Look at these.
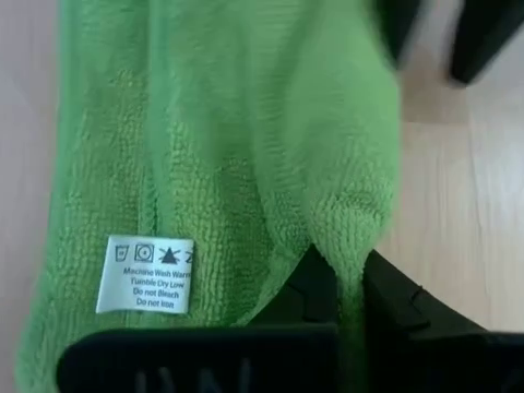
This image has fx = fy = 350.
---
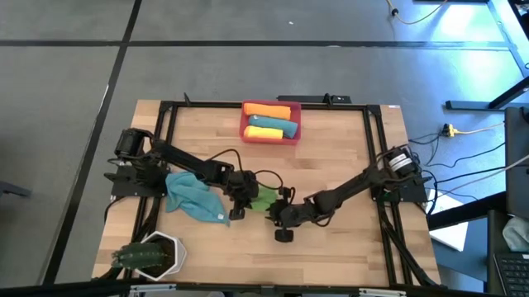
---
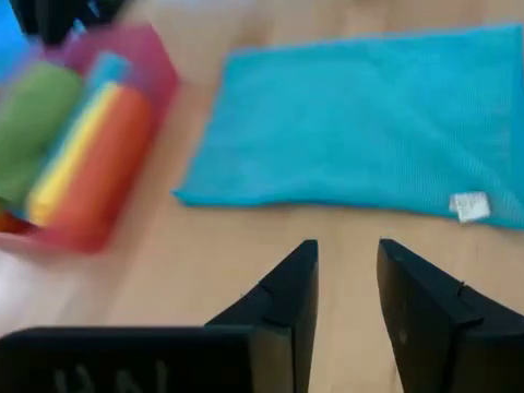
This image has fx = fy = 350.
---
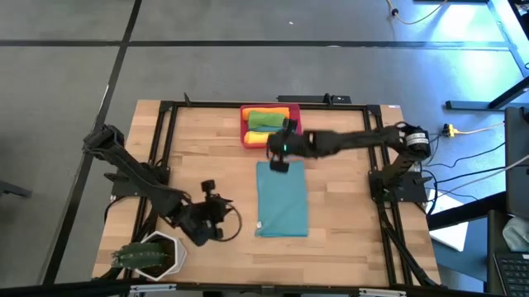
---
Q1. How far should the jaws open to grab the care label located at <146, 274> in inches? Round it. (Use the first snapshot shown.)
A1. 1 inch wide.

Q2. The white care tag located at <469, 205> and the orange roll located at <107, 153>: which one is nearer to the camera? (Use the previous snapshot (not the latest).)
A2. That's the white care tag.

